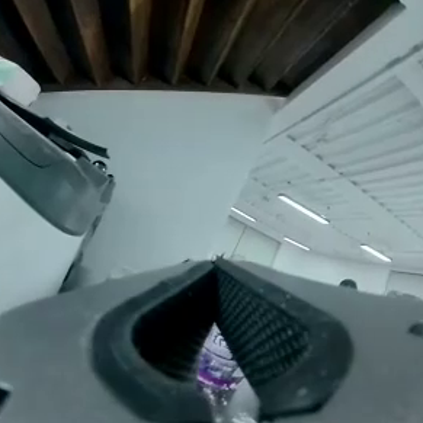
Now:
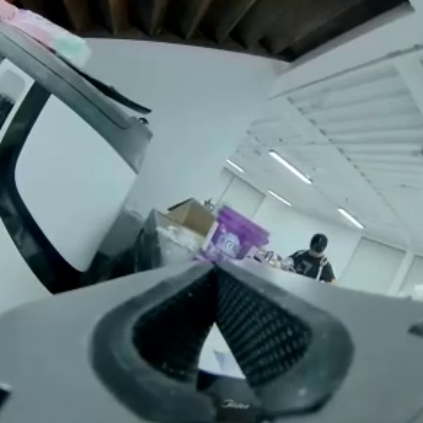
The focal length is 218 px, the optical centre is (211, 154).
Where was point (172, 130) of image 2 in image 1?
[164, 182]
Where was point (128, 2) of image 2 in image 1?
[108, 49]
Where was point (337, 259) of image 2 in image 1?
hidden
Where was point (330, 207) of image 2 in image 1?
[352, 245]
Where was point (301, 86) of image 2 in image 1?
[301, 119]
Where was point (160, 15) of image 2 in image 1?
[142, 60]
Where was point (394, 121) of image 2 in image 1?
[406, 139]
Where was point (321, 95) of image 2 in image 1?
[324, 126]
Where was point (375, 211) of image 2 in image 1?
[402, 241]
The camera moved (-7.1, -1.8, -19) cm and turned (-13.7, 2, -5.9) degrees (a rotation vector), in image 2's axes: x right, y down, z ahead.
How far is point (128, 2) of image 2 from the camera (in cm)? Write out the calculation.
In image 1: (108, 49)
Lens distortion: too large to triangulate
Depth by eye ≈ 124.8 cm
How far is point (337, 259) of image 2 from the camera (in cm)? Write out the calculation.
In image 1: hidden, so can't triangulate
Depth by eye ≈ 502.4 cm
